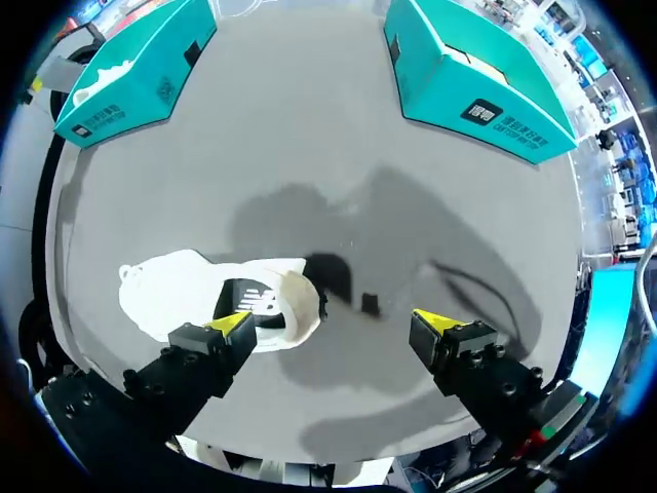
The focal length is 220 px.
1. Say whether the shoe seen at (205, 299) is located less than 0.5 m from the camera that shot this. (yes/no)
Yes.
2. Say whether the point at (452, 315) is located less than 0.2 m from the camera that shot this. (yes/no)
No.
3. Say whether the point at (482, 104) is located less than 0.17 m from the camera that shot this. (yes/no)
No.
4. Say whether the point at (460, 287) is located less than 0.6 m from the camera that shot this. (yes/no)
Yes.
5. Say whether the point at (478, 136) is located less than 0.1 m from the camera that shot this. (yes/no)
No.
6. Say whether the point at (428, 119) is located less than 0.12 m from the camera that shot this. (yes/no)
No.
